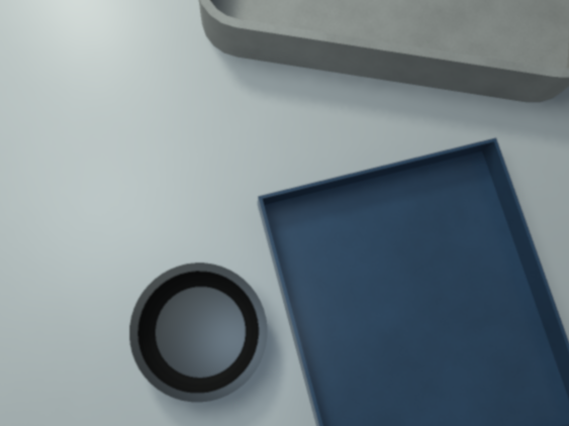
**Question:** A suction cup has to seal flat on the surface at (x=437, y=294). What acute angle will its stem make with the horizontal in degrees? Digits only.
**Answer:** 90

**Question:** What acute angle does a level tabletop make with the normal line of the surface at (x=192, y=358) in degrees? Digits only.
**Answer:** 90

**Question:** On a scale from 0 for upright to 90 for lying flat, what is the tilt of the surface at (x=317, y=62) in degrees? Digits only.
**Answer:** 0

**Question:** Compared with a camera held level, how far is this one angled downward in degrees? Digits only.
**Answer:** 75

